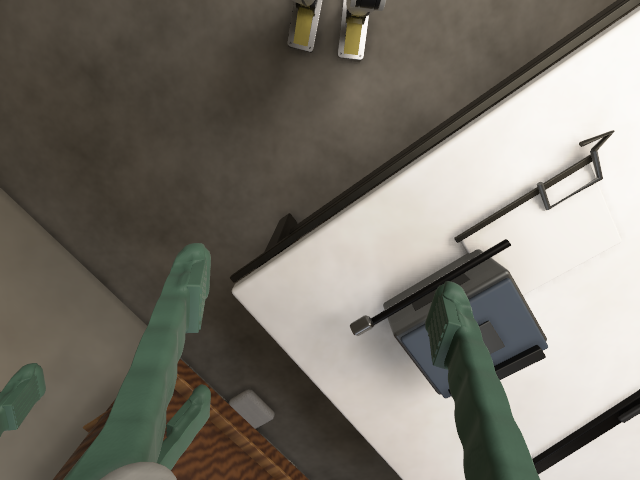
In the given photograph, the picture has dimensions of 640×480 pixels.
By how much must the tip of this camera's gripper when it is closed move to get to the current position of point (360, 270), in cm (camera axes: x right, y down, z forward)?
(10.3, 5.1, 60.5)

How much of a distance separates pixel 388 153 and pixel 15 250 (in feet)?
5.619

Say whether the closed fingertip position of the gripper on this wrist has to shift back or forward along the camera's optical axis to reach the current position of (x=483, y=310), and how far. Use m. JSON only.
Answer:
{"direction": "forward", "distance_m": 0.465}

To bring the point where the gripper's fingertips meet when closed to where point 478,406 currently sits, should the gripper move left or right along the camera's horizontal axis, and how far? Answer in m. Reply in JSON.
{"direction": "right", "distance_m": 0.050}

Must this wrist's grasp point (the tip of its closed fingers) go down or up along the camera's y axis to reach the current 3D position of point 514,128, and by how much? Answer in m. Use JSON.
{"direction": "up", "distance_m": 0.271}

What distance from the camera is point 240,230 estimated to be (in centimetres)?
151.2

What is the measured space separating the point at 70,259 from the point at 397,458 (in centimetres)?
172.3

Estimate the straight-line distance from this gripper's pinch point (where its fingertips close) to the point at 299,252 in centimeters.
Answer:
59.1

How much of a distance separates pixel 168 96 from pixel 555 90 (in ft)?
4.480

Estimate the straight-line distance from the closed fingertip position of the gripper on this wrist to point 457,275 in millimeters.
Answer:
557

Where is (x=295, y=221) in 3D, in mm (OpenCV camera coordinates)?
(-118, -89, 1465)

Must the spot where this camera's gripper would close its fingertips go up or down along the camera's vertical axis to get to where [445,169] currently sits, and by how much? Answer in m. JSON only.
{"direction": "up", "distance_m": 0.188}

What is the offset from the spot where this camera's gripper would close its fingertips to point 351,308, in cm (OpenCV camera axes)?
(8.3, 15.7, 64.2)

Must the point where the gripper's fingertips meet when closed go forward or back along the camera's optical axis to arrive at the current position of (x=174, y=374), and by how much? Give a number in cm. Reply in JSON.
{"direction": "back", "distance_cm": 7.3}

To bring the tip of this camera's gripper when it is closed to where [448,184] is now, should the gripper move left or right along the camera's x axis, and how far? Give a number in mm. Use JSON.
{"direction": "right", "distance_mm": 297}

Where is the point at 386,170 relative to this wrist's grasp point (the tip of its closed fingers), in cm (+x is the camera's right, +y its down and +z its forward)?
(16.2, -19.7, 57.0)

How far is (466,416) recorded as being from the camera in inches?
4.06

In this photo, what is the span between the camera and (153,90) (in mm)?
1304

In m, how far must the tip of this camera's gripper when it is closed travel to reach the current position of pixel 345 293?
0.641

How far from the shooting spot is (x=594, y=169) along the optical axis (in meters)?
0.693
